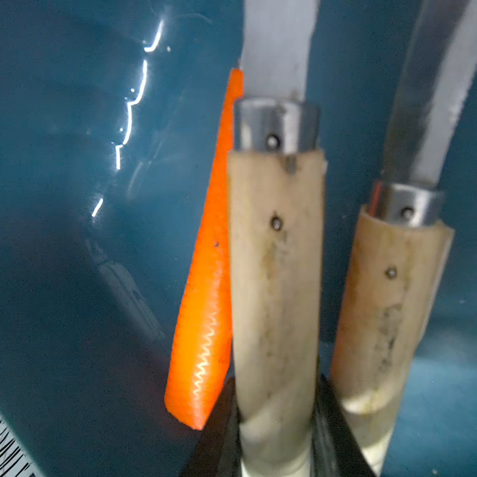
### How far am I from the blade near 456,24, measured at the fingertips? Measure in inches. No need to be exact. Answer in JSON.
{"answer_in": 4}

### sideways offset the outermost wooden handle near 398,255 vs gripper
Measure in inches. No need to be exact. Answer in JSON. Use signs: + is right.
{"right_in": 1}

